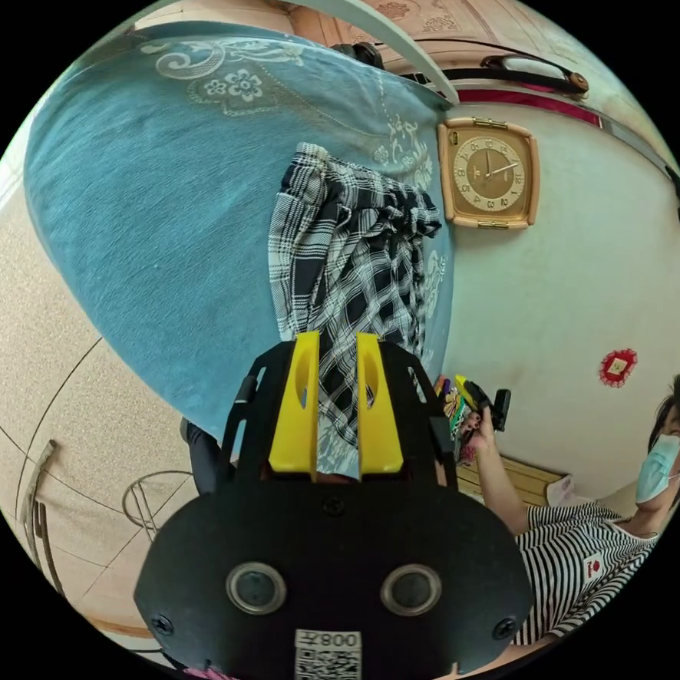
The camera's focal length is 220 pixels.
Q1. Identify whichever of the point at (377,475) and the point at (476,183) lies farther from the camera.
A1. The point at (476,183)

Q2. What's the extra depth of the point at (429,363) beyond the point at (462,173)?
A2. 44.7 centimeters

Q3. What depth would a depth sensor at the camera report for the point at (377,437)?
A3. 7.0 centimeters

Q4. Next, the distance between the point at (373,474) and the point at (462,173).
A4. 109.5 centimeters

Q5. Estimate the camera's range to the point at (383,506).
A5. 4.6 centimeters

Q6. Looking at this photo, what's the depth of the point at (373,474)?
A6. 6.1 centimeters

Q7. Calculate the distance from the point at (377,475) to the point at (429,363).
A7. 115.9 centimeters

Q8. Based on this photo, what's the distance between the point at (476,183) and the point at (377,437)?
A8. 109.9 centimeters

